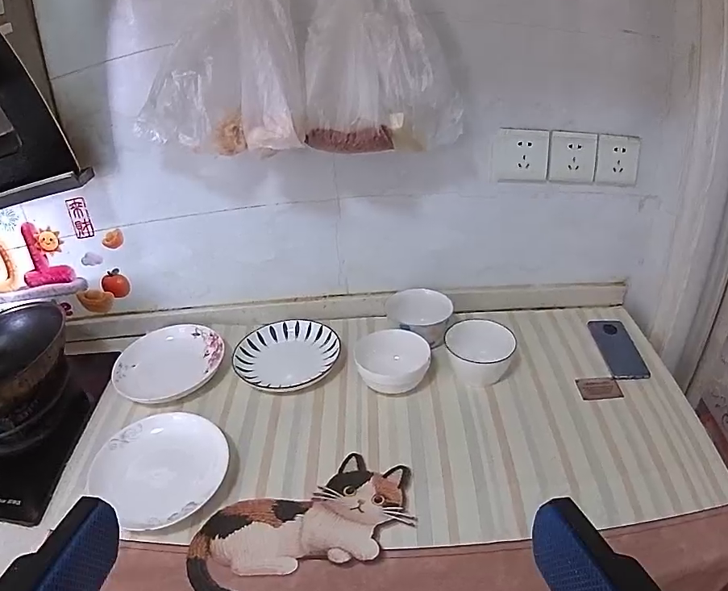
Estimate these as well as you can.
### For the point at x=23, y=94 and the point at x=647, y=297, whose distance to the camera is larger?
The point at x=647, y=297.

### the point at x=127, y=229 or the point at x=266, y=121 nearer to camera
The point at x=266, y=121.

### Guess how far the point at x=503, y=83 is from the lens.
720 millimeters.

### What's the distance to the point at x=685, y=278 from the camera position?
748 millimeters.

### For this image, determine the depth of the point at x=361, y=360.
779 millimeters.

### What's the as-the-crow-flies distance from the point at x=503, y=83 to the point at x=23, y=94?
722 millimeters.

